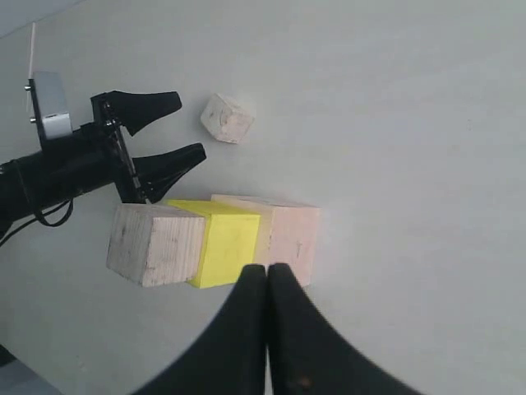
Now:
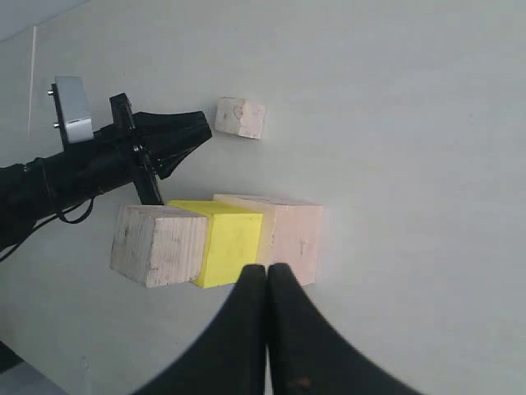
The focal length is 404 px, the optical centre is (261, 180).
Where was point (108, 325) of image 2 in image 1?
[103, 325]
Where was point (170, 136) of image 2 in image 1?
moved
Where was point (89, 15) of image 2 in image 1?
[88, 13]
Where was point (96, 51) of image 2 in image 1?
[95, 49]
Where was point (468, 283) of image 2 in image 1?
[465, 286]
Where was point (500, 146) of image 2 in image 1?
[498, 150]
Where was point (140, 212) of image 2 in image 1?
[137, 211]
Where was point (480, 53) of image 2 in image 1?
[479, 57]
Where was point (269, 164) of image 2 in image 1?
[268, 165]
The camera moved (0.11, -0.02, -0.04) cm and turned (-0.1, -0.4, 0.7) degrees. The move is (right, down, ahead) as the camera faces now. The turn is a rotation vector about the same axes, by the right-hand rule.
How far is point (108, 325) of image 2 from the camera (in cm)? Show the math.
Same point in image 1: (103, 325)
Lens distortion: small
With the camera's turn undone = (103, 325) rotated by (0.1, 0.4, -0.7) degrees = (108, 326)
Disparity in y = 326 - 325 = 1 px, too small to triangulate
Depth: about 65.4 cm
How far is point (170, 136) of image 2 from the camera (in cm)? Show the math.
Same point in image 1: it moved, so can't triangulate
Depth: about 40.5 cm
